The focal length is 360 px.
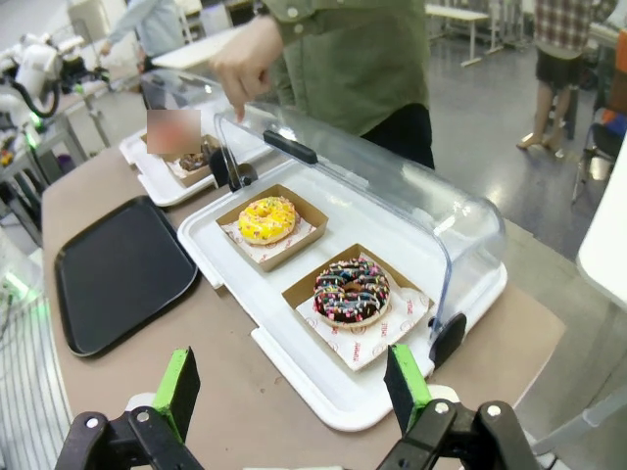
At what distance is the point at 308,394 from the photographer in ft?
1.160

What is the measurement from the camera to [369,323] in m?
0.409

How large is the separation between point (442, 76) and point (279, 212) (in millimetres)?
3004

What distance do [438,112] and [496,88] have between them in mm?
684

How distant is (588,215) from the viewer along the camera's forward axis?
138.7 cm

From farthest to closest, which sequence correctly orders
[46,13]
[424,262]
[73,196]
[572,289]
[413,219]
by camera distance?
[46,13]
[572,289]
[73,196]
[424,262]
[413,219]

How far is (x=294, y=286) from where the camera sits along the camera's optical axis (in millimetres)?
440

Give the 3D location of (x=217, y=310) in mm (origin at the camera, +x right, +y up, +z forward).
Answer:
(-124, -89, 477)

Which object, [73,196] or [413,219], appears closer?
[413,219]

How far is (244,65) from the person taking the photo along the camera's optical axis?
0.376 meters

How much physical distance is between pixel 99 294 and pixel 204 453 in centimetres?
33.4

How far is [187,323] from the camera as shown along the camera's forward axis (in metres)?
0.469

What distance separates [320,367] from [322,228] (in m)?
0.207

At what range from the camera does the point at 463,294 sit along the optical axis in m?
0.326

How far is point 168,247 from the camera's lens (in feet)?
1.897

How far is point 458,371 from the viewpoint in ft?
1.186

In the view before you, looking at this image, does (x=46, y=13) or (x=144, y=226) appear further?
(x=46, y=13)

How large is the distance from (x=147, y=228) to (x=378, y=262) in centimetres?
43.1

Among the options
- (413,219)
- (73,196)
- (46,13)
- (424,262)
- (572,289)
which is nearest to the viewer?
(413,219)

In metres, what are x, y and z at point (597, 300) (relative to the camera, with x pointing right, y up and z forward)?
(1.150, -0.215, 1.081)

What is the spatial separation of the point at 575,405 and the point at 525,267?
0.626m

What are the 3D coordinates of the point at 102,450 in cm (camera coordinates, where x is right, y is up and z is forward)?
(-5.7, -5.7, 7.6)

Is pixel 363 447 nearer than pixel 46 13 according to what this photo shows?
Yes
